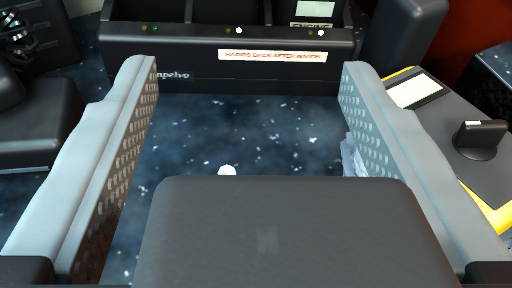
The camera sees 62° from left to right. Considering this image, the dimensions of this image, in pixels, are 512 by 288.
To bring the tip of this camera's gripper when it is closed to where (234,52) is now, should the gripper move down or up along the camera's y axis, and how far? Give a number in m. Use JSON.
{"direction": "up", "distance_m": 0.045}

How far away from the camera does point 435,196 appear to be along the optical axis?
9.8 centimetres

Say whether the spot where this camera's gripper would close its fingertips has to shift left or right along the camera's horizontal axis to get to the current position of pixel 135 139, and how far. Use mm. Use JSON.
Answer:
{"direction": "left", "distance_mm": 33}

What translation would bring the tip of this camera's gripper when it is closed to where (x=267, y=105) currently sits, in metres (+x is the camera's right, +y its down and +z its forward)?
(0.012, -0.008, 0.204)

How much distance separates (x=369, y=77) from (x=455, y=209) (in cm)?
6.8

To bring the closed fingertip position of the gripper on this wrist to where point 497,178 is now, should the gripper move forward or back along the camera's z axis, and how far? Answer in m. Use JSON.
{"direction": "forward", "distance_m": 0.072}

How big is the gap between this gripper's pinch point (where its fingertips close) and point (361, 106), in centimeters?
4.7

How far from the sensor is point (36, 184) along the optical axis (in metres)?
0.317

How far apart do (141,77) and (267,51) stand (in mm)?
198

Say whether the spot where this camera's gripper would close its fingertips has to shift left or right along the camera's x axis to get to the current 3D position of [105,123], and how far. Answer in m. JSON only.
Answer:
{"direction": "left", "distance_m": 0.039}

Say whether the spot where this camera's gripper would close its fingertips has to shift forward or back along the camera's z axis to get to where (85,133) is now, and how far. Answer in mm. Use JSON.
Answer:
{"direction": "back", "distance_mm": 53}

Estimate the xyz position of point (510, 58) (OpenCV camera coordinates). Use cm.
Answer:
(18.7, -6.3, 31.3)

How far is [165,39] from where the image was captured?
0.320 m

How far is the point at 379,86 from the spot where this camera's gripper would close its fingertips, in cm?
4.9

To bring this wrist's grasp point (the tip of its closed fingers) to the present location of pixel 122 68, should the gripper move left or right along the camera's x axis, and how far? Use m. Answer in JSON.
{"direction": "left", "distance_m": 0.044}

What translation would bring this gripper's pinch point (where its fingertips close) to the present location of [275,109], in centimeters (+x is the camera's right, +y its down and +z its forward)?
(1.9, -0.4, 20.2)

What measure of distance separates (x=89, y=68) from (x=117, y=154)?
305mm

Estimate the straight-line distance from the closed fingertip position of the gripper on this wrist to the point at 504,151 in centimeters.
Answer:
17.4

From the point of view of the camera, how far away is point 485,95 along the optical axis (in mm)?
317

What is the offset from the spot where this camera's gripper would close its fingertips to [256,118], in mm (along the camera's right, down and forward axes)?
(3, 4, 196)
